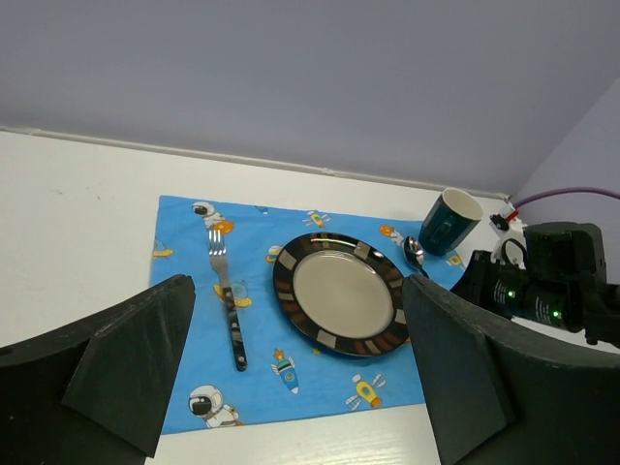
> how far till the fingertips are even with the placemat at [294, 380]
A: 3.5 centimetres
B: 15.0 centimetres
C: 7.3 centimetres
C
> In this picture, the placemat at [294, 380] is left of the gripper or right?
A: right
B: left
B
> Tell me how much farther the gripper must advance to line up with the plate at [339, 288].
A: 22.2 centimetres
B: 42.1 centimetres
A
> Is the plate at [339, 288] to the gripper's left or to its right?
A: left
B: right
B
